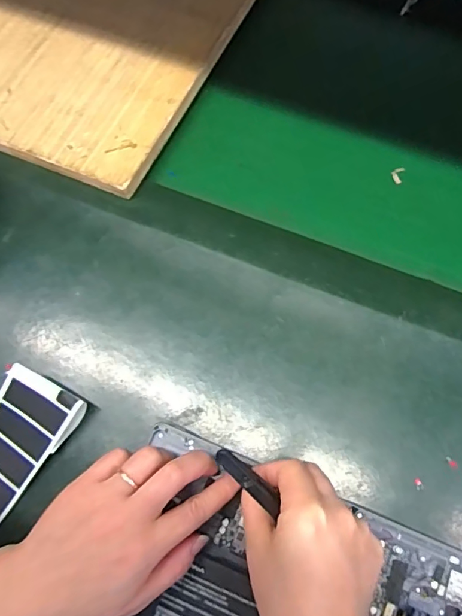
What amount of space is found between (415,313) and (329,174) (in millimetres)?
154

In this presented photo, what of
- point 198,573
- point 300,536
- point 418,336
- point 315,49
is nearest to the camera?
point 300,536

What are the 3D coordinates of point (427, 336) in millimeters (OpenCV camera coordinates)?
(156, 22, 340)

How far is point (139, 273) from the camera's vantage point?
388mm

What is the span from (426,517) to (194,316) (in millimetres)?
227

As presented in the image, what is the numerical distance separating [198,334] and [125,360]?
0.196ft

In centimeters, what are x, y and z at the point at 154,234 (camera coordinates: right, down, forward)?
(-6.2, -6.2, 39.5)

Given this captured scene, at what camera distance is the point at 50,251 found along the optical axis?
1.316 ft

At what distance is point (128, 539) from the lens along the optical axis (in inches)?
10.63

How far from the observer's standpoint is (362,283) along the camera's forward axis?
14.18 inches

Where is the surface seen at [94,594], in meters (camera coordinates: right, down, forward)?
(-0.074, 0.158, 0.259)

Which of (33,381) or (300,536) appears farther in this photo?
(33,381)

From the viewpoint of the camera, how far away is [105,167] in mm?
404

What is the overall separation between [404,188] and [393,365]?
16.8cm

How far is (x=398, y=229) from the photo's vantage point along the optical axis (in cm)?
38.6

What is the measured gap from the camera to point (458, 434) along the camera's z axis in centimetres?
31.9

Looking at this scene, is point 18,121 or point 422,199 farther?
point 18,121

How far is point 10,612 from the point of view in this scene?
0.26 meters

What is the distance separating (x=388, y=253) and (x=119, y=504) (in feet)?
0.91

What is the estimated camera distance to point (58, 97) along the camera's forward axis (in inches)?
17.27

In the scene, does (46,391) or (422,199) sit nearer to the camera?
(46,391)

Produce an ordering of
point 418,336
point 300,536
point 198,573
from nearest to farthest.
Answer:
point 300,536, point 198,573, point 418,336

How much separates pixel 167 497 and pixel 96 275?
194 millimetres
